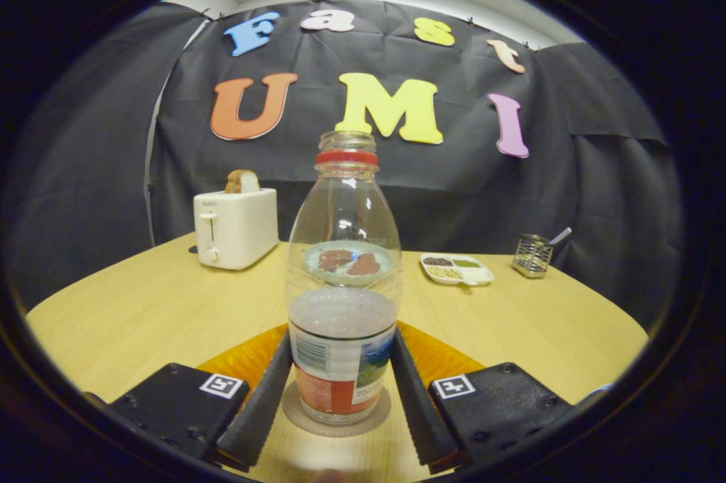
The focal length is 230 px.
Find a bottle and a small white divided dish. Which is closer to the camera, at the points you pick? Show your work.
Bottle: at (343, 265), depth ~ 9.8 cm
Small white divided dish: at (473, 275), depth ~ 41.9 cm
Comparison: 9.8 < 41.9
Closer: bottle
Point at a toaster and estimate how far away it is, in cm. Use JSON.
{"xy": [236, 217], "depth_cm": 38.6}
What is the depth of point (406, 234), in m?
0.699
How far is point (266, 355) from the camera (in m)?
0.102
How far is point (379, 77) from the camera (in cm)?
61.6
